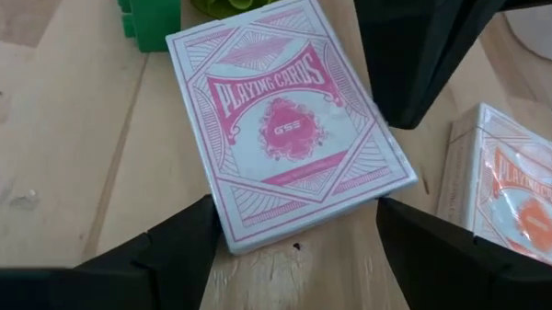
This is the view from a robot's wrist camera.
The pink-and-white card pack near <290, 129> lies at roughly 0.110 m from the camera.
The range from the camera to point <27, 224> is 0.095 m.
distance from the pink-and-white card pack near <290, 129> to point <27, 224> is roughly 0.093 m
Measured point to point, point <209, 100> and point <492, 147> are 0.136 m apart.
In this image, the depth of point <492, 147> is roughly 0.146 m.
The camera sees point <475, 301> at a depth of 0.062 m.
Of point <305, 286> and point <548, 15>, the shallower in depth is point <305, 286>.
